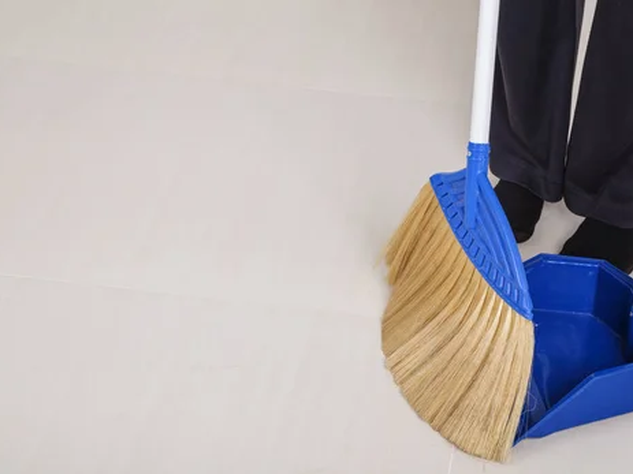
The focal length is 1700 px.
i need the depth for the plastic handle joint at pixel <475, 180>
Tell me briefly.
2.26 m.
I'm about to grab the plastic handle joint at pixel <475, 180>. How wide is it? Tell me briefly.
It measures about 0.03 m.
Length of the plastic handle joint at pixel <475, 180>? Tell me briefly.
It measures roughly 0.11 m.
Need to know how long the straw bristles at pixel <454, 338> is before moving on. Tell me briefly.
I'd guess 0.36 m.
